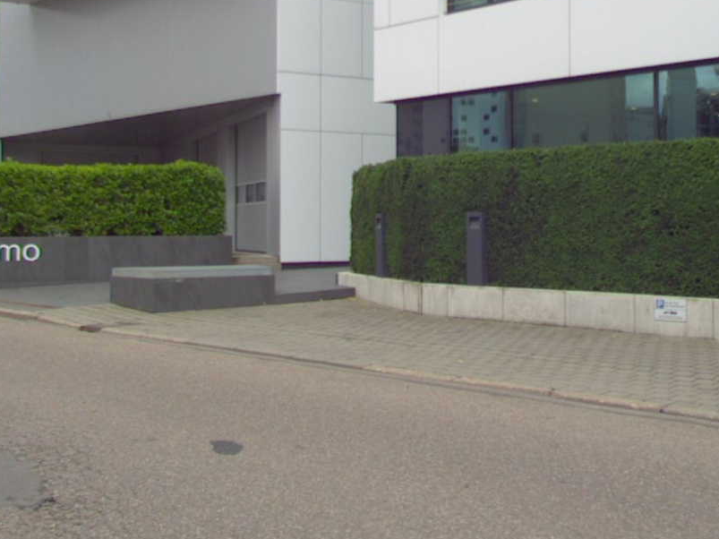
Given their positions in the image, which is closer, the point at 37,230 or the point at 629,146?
the point at 629,146

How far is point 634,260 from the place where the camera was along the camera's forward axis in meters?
10.5

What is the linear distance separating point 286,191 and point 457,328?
10.7 metres

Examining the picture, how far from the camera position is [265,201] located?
2708 cm

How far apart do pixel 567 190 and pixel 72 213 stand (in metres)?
12.3

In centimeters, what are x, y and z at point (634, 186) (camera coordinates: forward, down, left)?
(1043, -96, -331)

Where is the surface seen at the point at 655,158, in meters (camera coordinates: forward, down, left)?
(10.29, -1.27, -3.53)

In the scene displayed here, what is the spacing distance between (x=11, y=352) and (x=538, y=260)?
6.45 metres

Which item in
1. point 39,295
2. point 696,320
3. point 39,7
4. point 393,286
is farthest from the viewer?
point 39,7

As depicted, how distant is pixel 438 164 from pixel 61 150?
2585 cm

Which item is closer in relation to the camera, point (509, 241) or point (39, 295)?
point (509, 241)

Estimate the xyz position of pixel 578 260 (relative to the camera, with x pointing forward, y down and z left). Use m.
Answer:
(11.07, -0.11, -2.77)

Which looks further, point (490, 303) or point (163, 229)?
point (163, 229)

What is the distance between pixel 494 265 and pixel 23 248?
448 inches

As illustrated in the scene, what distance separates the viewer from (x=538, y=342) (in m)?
10.1

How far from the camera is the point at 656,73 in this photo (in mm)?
12504

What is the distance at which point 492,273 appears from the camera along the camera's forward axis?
39.9 ft

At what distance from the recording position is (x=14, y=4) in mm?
30308

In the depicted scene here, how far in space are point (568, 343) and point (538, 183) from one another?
251cm

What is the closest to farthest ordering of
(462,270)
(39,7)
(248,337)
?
(248,337) < (462,270) < (39,7)

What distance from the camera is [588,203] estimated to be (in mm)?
10931

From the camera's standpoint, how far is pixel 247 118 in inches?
935

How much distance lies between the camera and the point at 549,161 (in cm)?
1140
